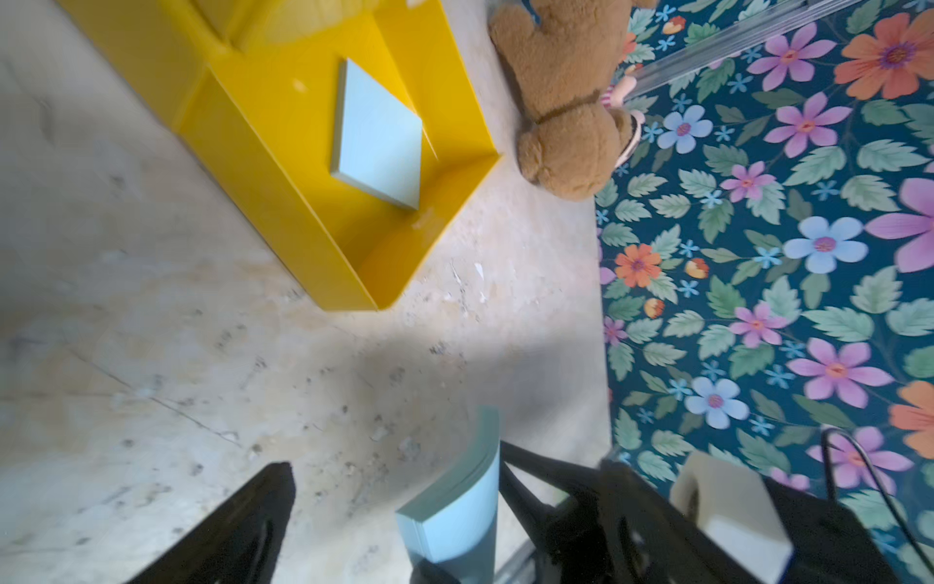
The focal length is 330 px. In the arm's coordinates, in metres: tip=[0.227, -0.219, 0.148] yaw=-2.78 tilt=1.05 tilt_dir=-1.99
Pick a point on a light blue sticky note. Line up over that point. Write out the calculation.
Light blue sticky note: pixel (377, 128)
Where the gripper would land: (259, 424)
Error right in the image ≈ 0.054 m
Error up in the image ≈ 0.192 m
Image right, in the arm's axes = (cos(yaw), sin(yaw)) = (cos(-2.78), sin(-2.78)) = (-0.935, -0.354)
Image up, in the arm's axes = (-sin(yaw), cos(yaw)) = (0.354, -0.935)
Move = error right × image right + error up × image up = 0.054 × (-0.935, -0.354) + 0.192 × (0.354, -0.935) = (0.017, -0.199) m
New position = tip + move = (0.227, -0.219) + (0.017, -0.199) = (0.244, -0.418) m
Distance to move = √(0.017² + (-0.199)²) = 0.200 m
Lined up to begin with (within 0.02 m)? 0.200 ≥ 0.02, so no
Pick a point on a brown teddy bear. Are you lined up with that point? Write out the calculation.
Brown teddy bear: pixel (562, 55)
Where the gripper would land: (259, 424)
Error right in the image ≈ 0.249 m
Error up in the image ≈ 0.356 m
Image right, in the arm's axes = (cos(yaw), sin(yaw)) = (cos(-2.78), sin(-2.78)) = (-0.935, -0.354)
Image up, in the arm's axes = (-sin(yaw), cos(yaw)) = (0.354, -0.935)
Move = error right × image right + error up × image up = 0.249 × (-0.935, -0.354) + 0.356 × (0.354, -0.935) = (-0.107, -0.421) m
New position = tip + move = (0.227, -0.219) + (-0.107, -0.421) = (0.120, -0.640) m
Distance to move = √((-0.107)² + (-0.421)²) = 0.434 m
Lined up (within 0.02 m)? 0.434 ≥ 0.02, so no
